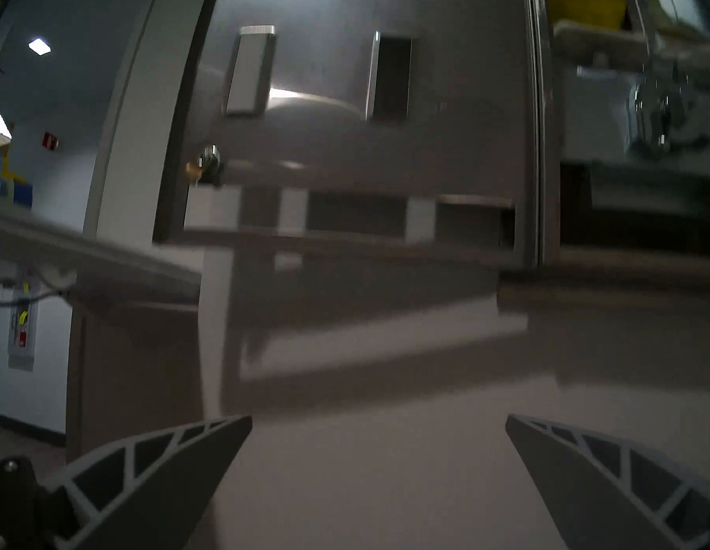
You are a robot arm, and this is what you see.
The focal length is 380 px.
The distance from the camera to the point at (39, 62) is 2.413 m.
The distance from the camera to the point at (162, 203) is 0.305 m.
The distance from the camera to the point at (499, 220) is 0.302 m.
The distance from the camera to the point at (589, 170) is 0.292 m.
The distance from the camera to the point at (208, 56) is 0.336 m.
